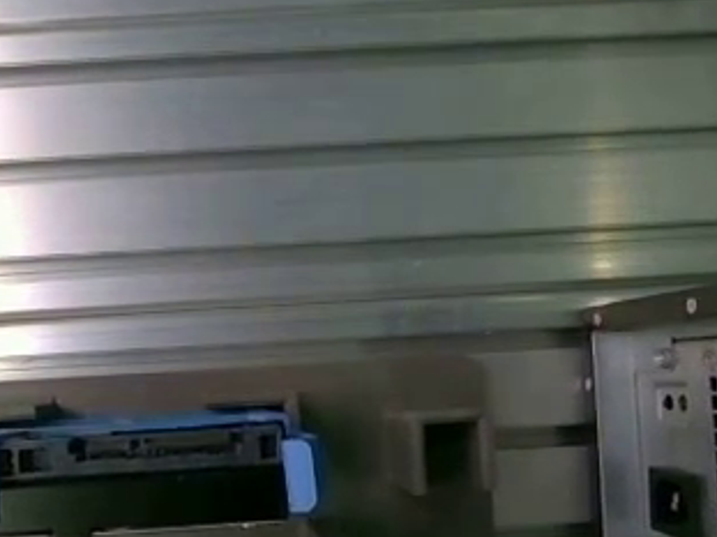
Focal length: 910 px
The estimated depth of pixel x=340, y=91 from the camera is fifteen inches.
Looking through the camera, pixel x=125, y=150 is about fourteen inches away.
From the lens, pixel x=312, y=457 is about eight inches away.
